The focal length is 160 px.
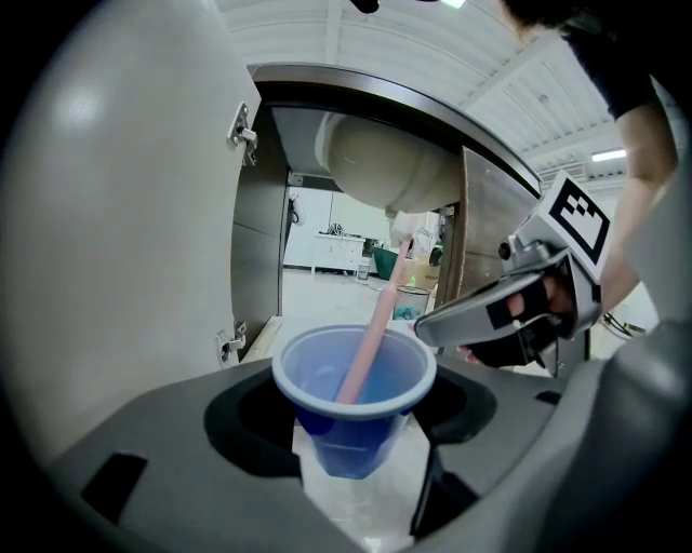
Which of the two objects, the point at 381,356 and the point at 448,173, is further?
the point at 448,173

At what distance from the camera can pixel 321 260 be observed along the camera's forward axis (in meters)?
3.256

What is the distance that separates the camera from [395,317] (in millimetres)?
1038

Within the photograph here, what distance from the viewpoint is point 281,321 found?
45.3 cm

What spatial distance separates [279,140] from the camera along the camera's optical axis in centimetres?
35.2

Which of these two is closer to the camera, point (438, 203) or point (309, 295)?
point (438, 203)

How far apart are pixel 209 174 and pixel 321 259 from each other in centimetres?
317.3

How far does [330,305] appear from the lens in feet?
4.623

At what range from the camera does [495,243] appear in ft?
0.831

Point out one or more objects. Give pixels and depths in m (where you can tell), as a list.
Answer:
- blue plastic cup (355, 395)
- pink toothbrush (372, 331): 0.106 m

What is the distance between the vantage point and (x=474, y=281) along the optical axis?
25.4 cm

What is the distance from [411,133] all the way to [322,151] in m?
0.298

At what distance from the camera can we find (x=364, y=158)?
0.320m

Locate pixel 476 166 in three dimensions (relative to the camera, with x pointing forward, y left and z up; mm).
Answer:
(224, -236, 202)

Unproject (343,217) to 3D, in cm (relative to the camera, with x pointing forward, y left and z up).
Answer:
(381.9, 13.8, 139.5)

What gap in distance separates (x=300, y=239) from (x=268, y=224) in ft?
11.174

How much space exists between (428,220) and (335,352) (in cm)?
482.7

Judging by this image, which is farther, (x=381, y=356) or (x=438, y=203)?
(x=438, y=203)
